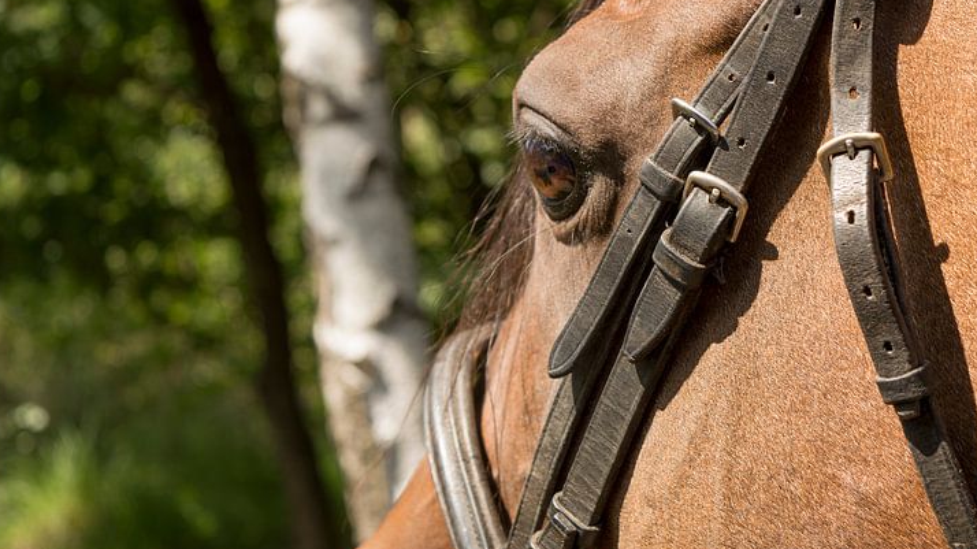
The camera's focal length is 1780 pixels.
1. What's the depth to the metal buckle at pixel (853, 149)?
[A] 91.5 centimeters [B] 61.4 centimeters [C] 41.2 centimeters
[B]
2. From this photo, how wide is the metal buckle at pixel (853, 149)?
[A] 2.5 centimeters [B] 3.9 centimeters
[A]
